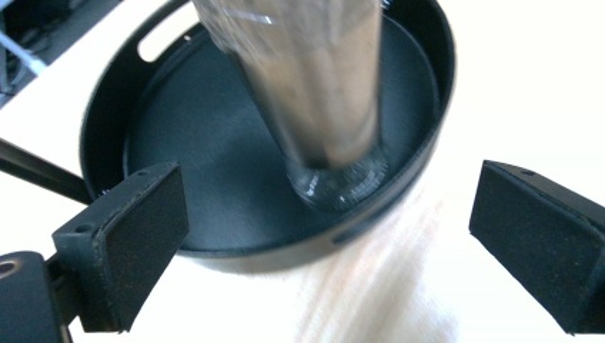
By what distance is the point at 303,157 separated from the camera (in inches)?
5.98

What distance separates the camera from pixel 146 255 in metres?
0.07

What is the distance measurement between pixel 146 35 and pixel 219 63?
67 mm

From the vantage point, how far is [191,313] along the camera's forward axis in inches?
7.09

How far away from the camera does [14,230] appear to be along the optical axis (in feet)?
0.79

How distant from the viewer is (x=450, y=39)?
0.601 feet

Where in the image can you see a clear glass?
[321, 107]

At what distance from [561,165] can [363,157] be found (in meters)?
0.11

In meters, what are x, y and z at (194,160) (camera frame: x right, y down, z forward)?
(-0.080, -0.008, 0.231)

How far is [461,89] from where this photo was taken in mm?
203

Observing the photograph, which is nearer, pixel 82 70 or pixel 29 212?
pixel 29 212

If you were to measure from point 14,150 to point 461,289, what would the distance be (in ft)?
0.80

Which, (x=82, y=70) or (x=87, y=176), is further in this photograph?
(x=82, y=70)

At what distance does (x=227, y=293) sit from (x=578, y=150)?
0.698 ft

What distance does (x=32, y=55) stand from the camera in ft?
5.91

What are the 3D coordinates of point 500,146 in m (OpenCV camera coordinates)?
(0.116, -0.015, 0.180)

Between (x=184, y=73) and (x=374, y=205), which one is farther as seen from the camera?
(x=184, y=73)

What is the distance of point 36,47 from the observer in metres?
1.84
